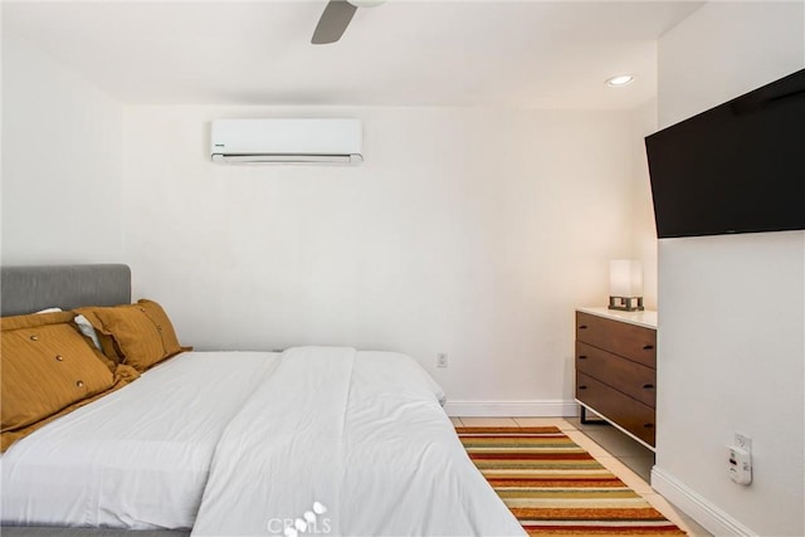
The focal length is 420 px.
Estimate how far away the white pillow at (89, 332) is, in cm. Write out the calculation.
Endpoints: (76, 315), (101, 349)
Real size ≈ 22.5 cm
Apparent size = sqrt((101 - 76)^2 + (349 - 315)^2) = 42 px
Depth = focal length * real size / apparent size = 420 * 22.5 / 42 = 225.0 cm
